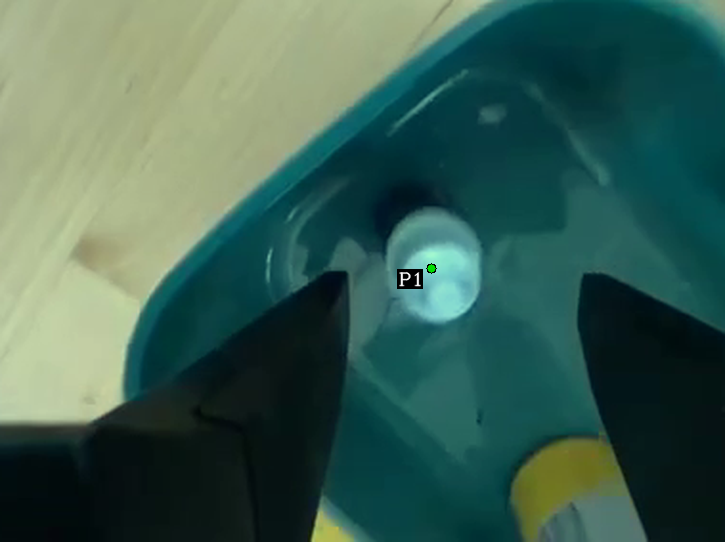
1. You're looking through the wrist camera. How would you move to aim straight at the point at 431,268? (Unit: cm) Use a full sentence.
To face the point at 431,268 head-on, the hand should translate 0.7cm left and 0.8cm up.
